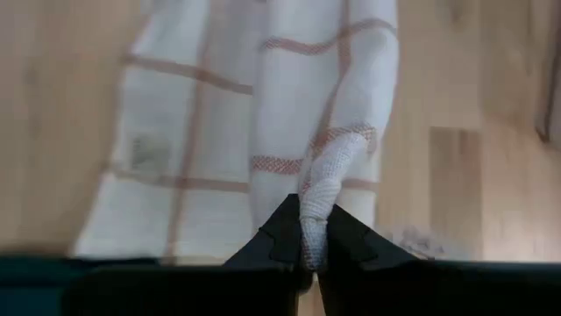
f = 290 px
**How far away does the spot at (483,22) sit from the point where this was shot, in m?**
0.22

**Estimate depth: the spot at (250,195). (in m)**
0.18

**I'm wondering how far the spot at (336,66) is from the spot at (463,154). (in m)**
0.12

**Estimate the distance that separates the spot at (271,80) and the spot at (423,229). (in m)**
0.15

**Which is nearer to the camera, would you say: the spot at (85,46) or the spot at (463,154)?**
spot at (85,46)

**Estimate the distance between the camera and the spot at (423,229). (in m)**
0.20

**From the camera, how far is the spot at (336,66), in m?**
0.19

